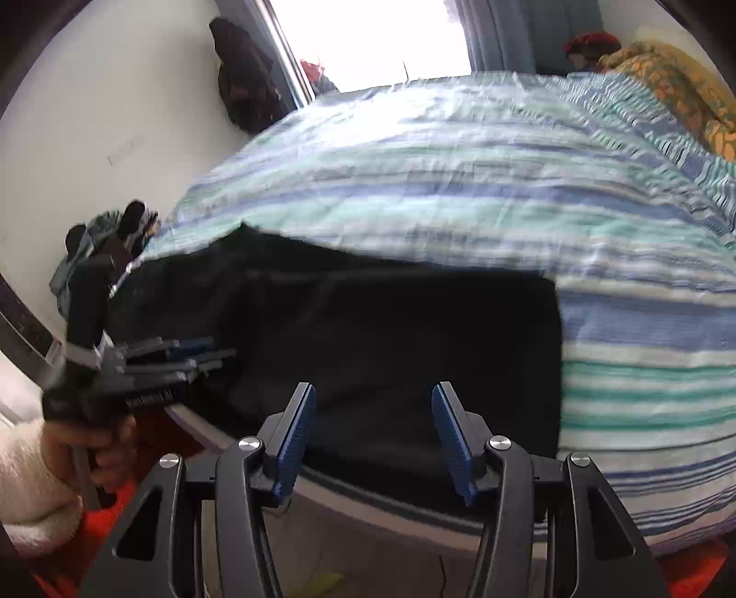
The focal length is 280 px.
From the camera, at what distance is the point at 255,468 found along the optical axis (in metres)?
0.068

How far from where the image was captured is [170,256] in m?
0.359

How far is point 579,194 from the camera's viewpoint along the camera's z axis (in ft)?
0.843

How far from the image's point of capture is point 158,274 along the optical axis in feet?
1.130

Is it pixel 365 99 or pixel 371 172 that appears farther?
pixel 365 99

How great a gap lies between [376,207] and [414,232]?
0.293ft

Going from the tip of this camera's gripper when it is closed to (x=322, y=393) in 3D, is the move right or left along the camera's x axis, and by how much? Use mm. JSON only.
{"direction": "left", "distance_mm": 34}

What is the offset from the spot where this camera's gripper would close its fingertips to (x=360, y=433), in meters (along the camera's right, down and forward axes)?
(-0.008, 0.033, 0.028)

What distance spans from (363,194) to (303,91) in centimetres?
288.7

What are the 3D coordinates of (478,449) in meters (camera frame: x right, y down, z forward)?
(0.031, 0.040, 0.073)

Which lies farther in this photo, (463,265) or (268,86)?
(268,86)

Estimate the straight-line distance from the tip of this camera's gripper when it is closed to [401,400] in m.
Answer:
0.041

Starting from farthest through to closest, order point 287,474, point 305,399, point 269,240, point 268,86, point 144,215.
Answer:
point 268,86, point 144,215, point 269,240, point 305,399, point 287,474

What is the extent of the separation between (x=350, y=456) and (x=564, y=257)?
0.751 feet

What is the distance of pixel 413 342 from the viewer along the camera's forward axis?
0.187 m

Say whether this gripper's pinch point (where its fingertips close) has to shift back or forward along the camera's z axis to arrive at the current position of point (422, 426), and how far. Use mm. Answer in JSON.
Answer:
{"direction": "forward", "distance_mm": 21}

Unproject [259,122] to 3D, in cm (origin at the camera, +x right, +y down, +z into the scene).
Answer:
(-101.6, -173.7, 196.9)

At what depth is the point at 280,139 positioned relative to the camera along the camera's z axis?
2.749 feet

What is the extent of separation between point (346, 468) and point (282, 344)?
112mm

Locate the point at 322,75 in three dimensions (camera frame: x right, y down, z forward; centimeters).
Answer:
(-57.5, -277.0, 236.1)

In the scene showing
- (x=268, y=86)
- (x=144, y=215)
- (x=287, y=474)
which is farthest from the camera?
(x=268, y=86)

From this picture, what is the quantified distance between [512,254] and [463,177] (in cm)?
18.1

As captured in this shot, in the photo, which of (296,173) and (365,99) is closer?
(296,173)

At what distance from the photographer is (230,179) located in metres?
0.685

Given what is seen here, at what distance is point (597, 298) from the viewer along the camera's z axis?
167mm

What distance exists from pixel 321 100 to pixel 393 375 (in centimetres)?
163.8

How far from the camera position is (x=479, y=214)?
27.4cm
